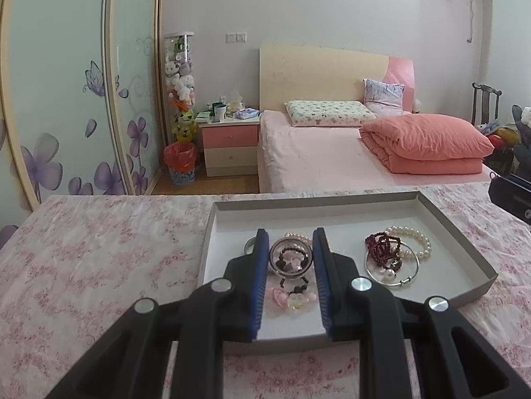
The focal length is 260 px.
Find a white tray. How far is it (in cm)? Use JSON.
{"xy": [457, 273], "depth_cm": 25.9}
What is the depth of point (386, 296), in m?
0.07
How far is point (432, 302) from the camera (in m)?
0.06
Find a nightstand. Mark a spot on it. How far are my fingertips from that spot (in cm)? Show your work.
Where the fingertips would meet: at (290, 241), depth ~ 13.1 cm
Nightstand: at (230, 142), depth ~ 192.6 cm
Ahead = object depth - fingertip depth = 192.6 - 13.1 = 179.5 cm
Right of the fingertips ~ -46.5 cm
Down from the fingertips ~ -28.3 cm
Distance = sqrt(ahead**2 + right**2 + down**2) = sqrt(179.5**2 + (-46.5)**2 + (-28.3)**2) = 187.6 cm
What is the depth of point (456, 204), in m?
0.41
